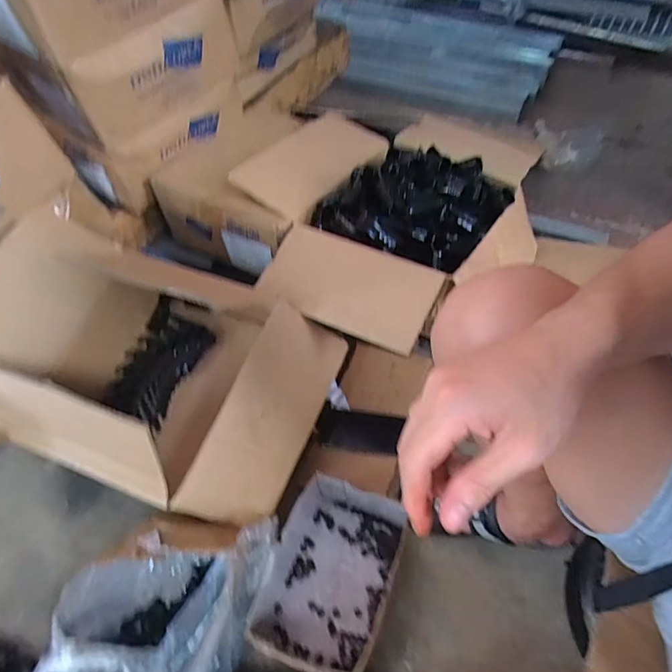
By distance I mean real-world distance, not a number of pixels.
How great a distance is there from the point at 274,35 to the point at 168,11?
15.04 inches

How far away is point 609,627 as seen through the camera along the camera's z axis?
1.553 feet

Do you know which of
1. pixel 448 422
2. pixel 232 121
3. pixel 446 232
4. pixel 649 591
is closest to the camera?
pixel 448 422

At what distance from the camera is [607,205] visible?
3.418 feet

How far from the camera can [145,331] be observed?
83.9 centimetres

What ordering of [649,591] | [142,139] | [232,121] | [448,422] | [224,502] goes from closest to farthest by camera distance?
[448,422] → [649,591] → [224,502] → [142,139] → [232,121]

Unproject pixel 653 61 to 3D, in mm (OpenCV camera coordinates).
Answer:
(985, -842, 1317)

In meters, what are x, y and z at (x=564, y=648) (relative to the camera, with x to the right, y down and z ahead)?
(0.298, 0.404, 0.552)

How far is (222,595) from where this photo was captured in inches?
20.08

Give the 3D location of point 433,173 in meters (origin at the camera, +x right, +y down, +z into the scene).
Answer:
(0.171, -0.275, 0.759)

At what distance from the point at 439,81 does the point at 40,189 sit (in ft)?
4.078

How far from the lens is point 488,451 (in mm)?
248

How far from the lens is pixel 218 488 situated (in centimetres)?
61.7

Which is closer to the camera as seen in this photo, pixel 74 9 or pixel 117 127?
pixel 74 9

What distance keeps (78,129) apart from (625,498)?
3.096 feet

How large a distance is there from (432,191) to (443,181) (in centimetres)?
3.5

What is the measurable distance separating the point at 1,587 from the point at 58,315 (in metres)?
0.394

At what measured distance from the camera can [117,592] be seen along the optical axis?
0.616 metres

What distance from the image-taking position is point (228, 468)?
628mm

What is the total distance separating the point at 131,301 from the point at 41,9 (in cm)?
41.2

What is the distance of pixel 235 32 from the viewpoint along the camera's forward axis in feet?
3.155

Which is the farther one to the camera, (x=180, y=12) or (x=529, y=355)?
(x=180, y=12)

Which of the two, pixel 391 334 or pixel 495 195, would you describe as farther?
pixel 495 195
